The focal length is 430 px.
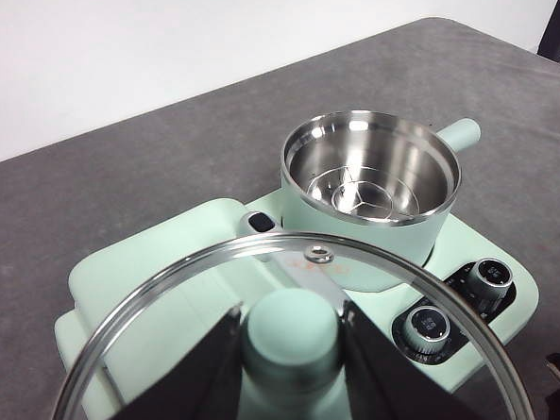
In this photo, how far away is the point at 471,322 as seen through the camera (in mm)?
165

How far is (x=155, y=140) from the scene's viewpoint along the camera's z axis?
2.064 ft

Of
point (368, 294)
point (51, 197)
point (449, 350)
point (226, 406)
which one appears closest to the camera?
point (226, 406)

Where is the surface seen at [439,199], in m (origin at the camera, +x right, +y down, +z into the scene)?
(0.144, -0.009, 0.385)

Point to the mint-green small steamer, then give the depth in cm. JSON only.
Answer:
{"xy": [370, 183], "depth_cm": 43.5}

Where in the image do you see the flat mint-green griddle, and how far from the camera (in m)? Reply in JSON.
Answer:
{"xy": [125, 263], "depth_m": 0.360}

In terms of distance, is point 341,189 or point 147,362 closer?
point 147,362

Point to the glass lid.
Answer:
[161,320]

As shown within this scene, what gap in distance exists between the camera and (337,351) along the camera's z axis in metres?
0.115

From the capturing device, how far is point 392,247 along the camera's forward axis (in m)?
0.344

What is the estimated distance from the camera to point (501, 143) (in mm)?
632

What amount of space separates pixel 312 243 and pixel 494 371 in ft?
0.292

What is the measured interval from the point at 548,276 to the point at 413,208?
0.183 m

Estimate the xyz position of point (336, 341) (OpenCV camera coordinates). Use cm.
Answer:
(1.5, 3.6, 11.5)

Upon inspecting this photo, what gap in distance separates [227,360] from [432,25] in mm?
1007

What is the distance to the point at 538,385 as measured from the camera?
0.374 metres

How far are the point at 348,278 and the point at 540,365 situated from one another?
19.7cm

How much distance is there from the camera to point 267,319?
119 millimetres

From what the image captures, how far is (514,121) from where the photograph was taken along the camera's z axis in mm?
676
